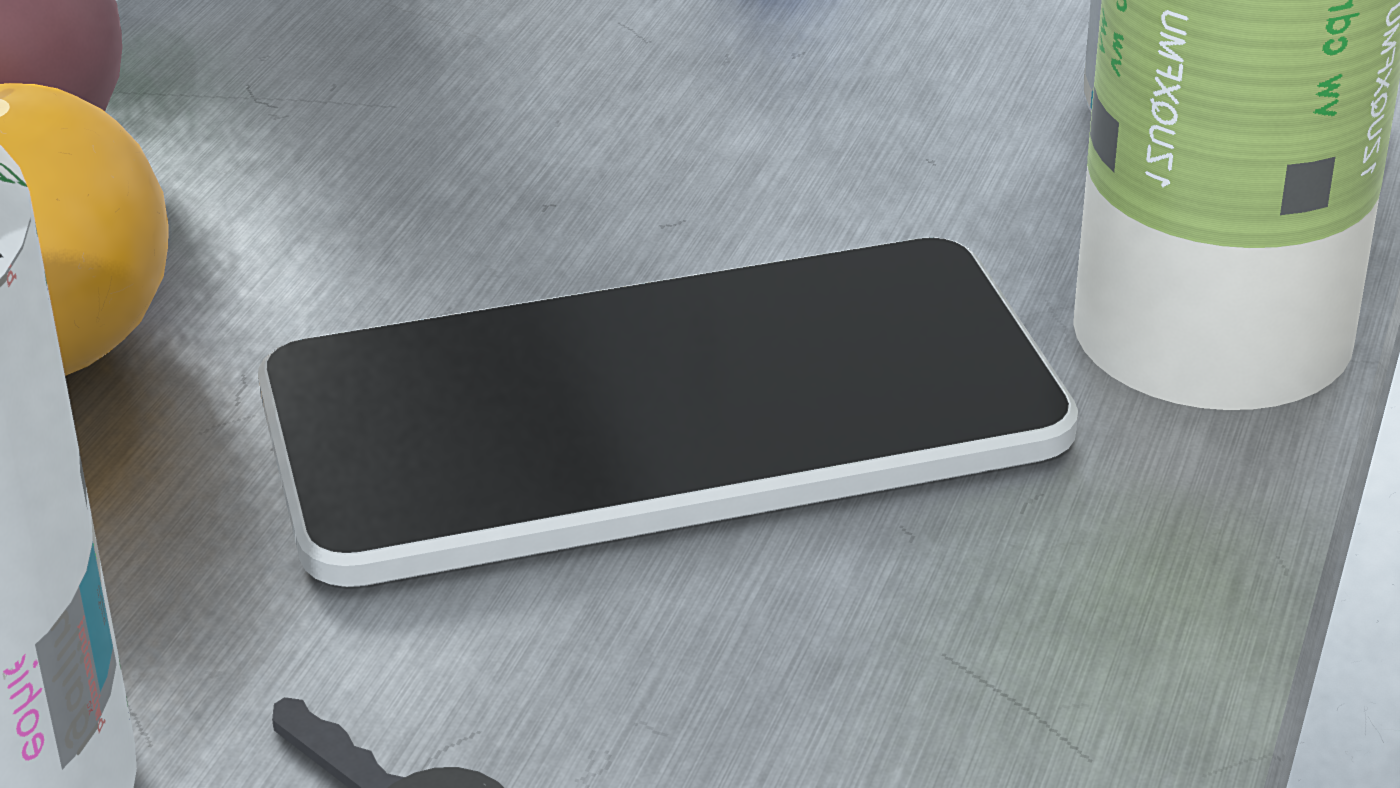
Query: Range to the spot at column 68, row 385?
Options: 18.3 cm | 10.5 cm | 54.9 cm | 31.7 cm
Result: 54.9 cm
Query: distance from camera to the phone at column 652, row 408?
Options: 30.6 cm | 52.6 cm | 17.8 cm
Result: 52.6 cm
Query: Which has more distance from the camera: the spot at column 1364, row 199 or the spot at column 1074, row 161?
Options: the spot at column 1364, row 199 | the spot at column 1074, row 161
Result: the spot at column 1074, row 161
